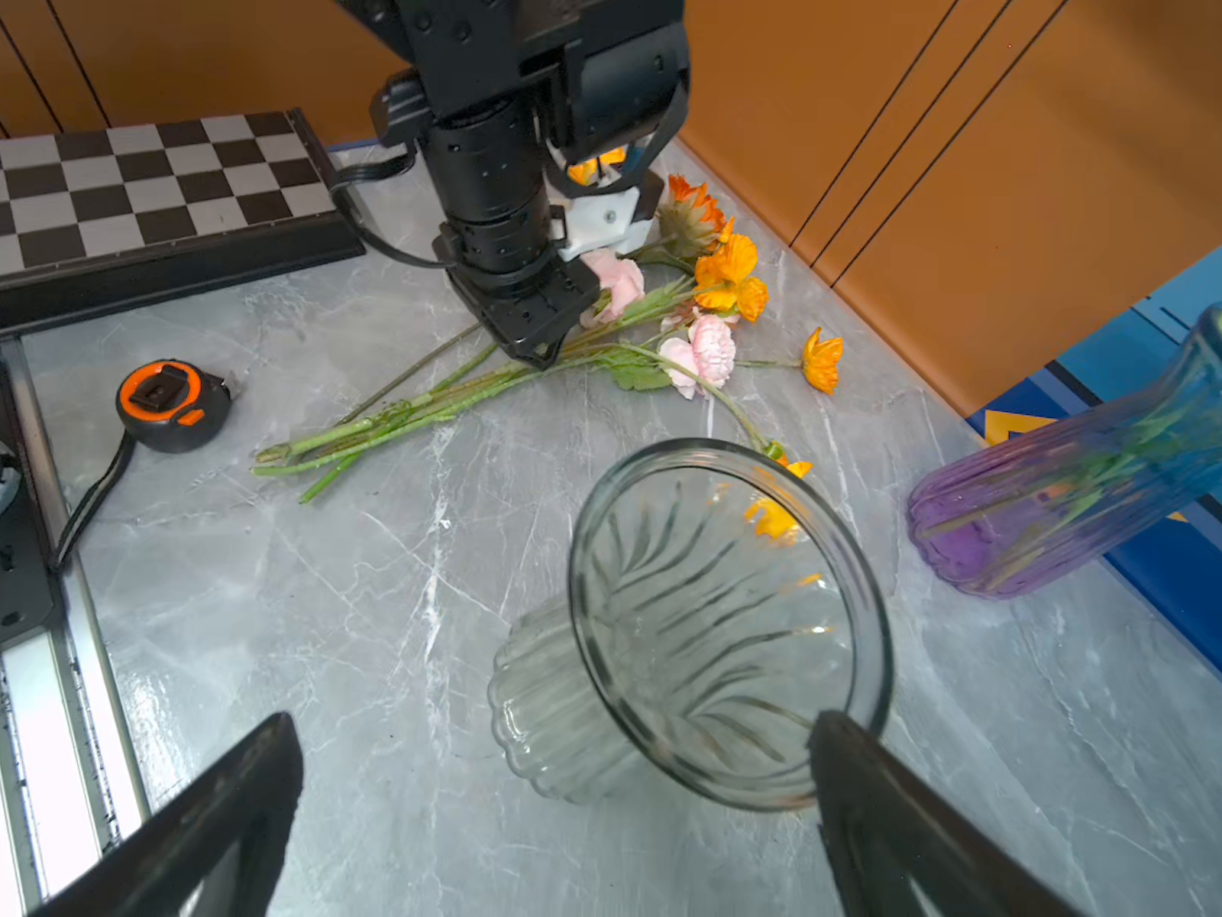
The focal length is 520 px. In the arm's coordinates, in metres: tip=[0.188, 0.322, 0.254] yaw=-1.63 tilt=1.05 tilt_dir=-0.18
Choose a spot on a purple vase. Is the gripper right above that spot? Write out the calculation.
Purple vase: at (1042, 501)
Going straight down, the gripper lands at: (468, 776)
Error right in the image ≈ 0.387 m
Error up in the image ≈ 0.150 m
Image right, in the arm's axes = (cos(yaw), sin(yaw)) = (cos(-1.63), sin(-1.63)) = (-0.059, -0.998)
Image up, in the arm's axes = (-sin(yaw), cos(yaw)) = (0.998, -0.059)
Move = error right × image right + error up × image up = 0.387 × (-0.059, -0.998) + 0.150 × (0.998, -0.059) = (0.127, -0.395) m
Target = tip + move = (0.188, 0.322) + (0.127, -0.395) = (0.315, -0.073) m
Length of the move = √(0.127² + (-0.395)²) = 0.415 m
Lined up (within 0.02 m)? 0.415 ≥ 0.02, so no
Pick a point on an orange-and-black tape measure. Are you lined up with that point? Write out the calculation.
Orange-and-black tape measure: at (172, 403)
Going straight down, the gripper lands at: (468, 776)
Error right in the image ≈ -0.207 m
Error up in the image ≈ 0.195 m
Image right, in the arm's axes = (cos(yaw), sin(yaw)) = (cos(-1.63), sin(-1.63)) = (-0.059, -0.998)
Image up, in the arm's axes = (-sin(yaw), cos(yaw)) = (0.998, -0.059)
Move = error right × image right + error up × image up = -0.207 × (-0.059, -0.998) + 0.195 × (0.998, -0.059) = (0.207, 0.195) m
Target = tip + move = (0.188, 0.322) + (0.207, 0.195) = (0.395, 0.517) m
Length of the move = √(0.207² + 0.195²) = 0.284 m
Lined up (within 0.02 m)? 0.284 ≥ 0.02, so no
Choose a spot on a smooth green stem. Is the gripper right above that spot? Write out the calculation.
Smooth green stem: at (727, 403)
Going straight down, the gripper lands at: (468, 776)
Error right in the image ≈ 0.215 m
Error up in the image ≈ 0.273 m
Image right, in the arm's axes = (cos(yaw), sin(yaw)) = (cos(-1.63), sin(-1.63)) = (-0.059, -0.998)
Image up, in the arm's axes = (-sin(yaw), cos(yaw)) = (0.998, -0.059)
Move = error right × image right + error up × image up = 0.215 × (-0.059, -0.998) + 0.273 × (0.998, -0.059) = (0.260, -0.231) m
Target = tip + move = (0.188, 0.322) + (0.260, -0.231) = (0.448, 0.091) m
Length of the move = √(0.260² + (-0.231)²) = 0.348 m
Lined up (within 0.02 m)? 0.348 ≥ 0.02, so no
